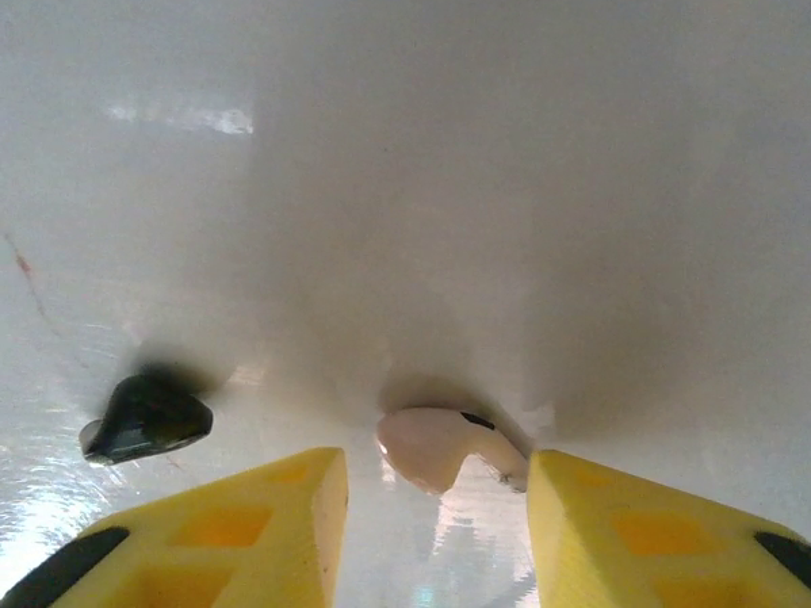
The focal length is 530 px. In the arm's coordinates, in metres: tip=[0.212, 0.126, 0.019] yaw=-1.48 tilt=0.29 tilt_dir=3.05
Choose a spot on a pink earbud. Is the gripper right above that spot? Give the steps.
Pink earbud: pixel (433, 448)
Spot straight below the gripper: (438, 473)
Offset right in the picture ≈ 0.000 m
Offset up in the picture ≈ 0.008 m
Picture right, in the arm's axes = (cos(yaw), sin(yaw)) = (cos(-1.48), sin(-1.48)) = (0.091, -0.996)
Picture up, in the arm's axes = (-sin(yaw), cos(yaw)) = (0.996, 0.091)
Move = offset right × picture right + offset up × picture up = 0.000 × (0.091, -0.996) + 0.008 × (0.996, 0.091) = (0.008, 0.001) m
New position = tip + move = (0.212, 0.126) + (0.008, 0.001) = (0.220, 0.127) m
Distance to move = √(0.008² + 0.001²) = 0.008 m
Lined up (within 0.02 m)? 0.008 < 0.02, so yes
